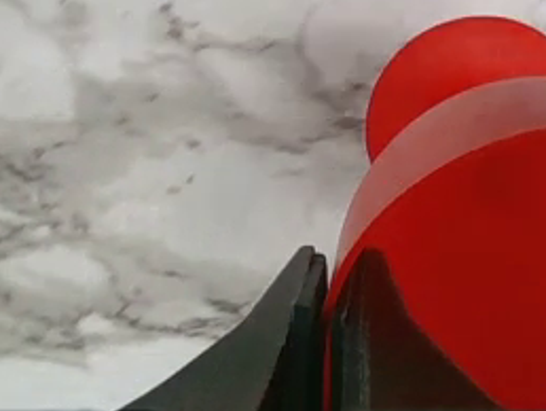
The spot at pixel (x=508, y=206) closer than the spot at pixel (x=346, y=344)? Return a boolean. false
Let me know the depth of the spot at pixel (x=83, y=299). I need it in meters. 0.349 m
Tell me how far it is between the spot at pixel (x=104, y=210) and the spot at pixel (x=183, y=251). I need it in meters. 0.035 m
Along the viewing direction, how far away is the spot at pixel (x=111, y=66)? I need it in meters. 0.325 m
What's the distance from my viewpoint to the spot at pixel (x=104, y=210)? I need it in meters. 0.339 m
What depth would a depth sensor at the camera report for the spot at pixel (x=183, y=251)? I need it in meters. 0.345 m
